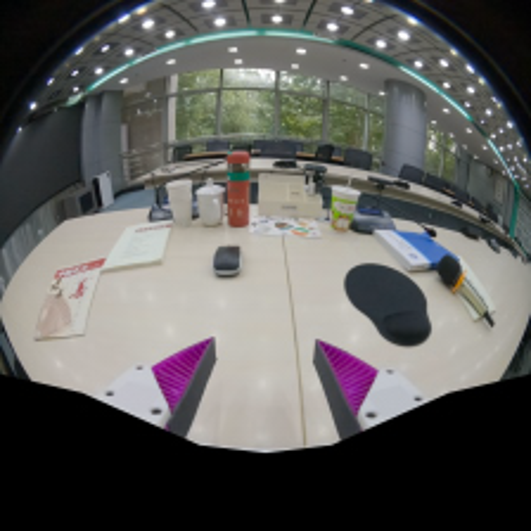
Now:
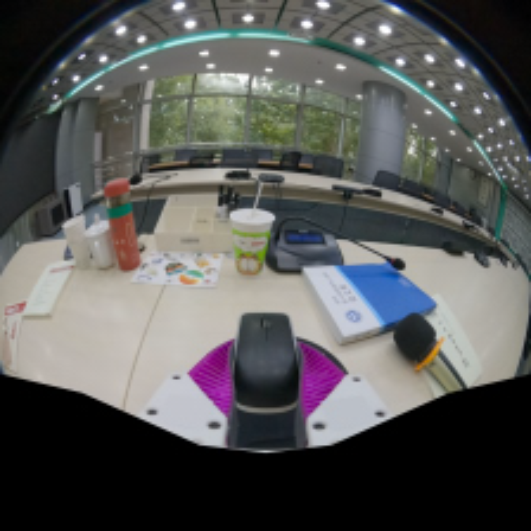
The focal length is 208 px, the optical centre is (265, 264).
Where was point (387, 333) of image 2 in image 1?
[432, 271]
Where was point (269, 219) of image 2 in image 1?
[356, 192]
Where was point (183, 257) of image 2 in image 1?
[284, 219]
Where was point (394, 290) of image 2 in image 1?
[432, 247]
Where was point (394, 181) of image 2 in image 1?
[418, 175]
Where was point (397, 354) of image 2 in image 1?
[440, 282]
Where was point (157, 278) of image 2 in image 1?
[273, 231]
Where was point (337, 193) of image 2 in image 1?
[372, 183]
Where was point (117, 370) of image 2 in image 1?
[274, 288]
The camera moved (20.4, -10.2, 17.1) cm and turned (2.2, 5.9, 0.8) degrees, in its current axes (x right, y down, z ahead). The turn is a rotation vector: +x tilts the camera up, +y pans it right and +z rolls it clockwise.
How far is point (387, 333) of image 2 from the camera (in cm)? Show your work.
Match in image 1: (432, 271)
Lens distortion: too large to triangulate
Estimated depth ≈ 33.9 cm
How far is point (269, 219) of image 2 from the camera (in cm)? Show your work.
Match in image 1: (356, 192)
Lens distortion: too large to triangulate
Estimated depth ≈ 40.8 cm
